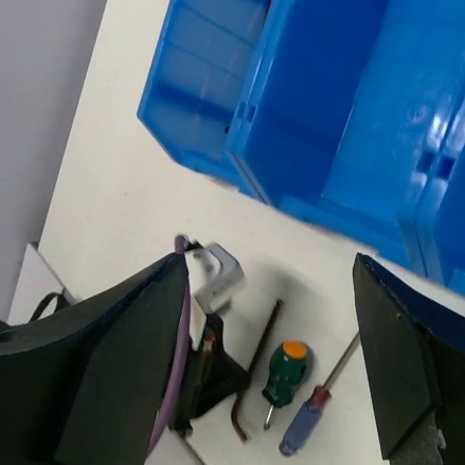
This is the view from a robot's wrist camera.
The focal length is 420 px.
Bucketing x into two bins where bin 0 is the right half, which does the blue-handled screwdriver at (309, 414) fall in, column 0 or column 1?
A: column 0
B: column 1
A
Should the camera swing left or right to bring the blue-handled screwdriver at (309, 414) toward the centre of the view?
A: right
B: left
A
